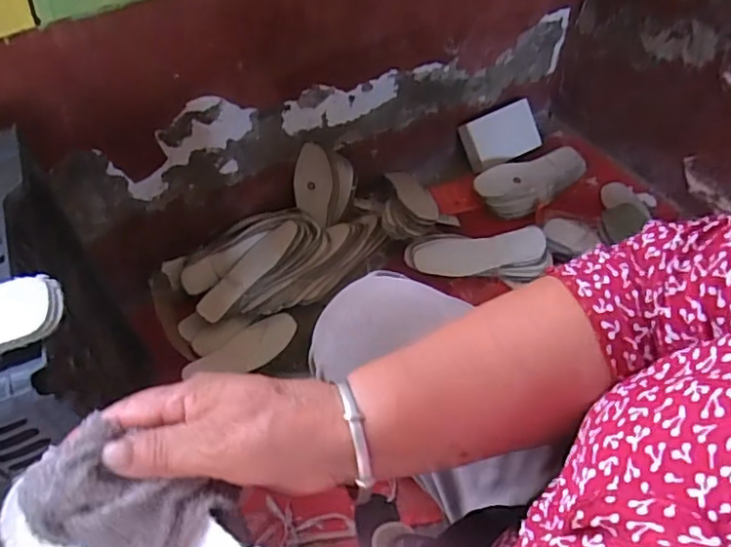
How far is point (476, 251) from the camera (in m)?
1.002
